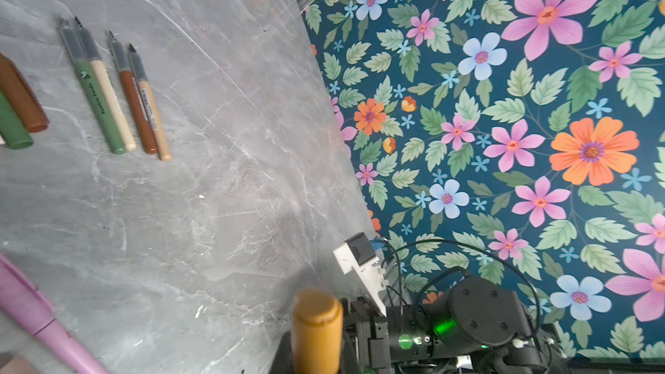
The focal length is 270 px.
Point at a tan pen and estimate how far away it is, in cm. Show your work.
Pixel: (144, 86)
Endpoints: (131, 44), (166, 160)
Span in the image = √((166 − 131)² + (160 − 44)²) = 121 px
Physical span ≈ 12.4 cm
Depth = focal length × physical span / span in the image = 270 × 12.4 / 121 = 27.7 cm
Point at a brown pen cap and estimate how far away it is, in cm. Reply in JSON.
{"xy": [6, 75], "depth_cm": 19.0}
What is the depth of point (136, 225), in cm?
23.9
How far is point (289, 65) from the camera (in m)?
0.567
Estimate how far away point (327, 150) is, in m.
0.591
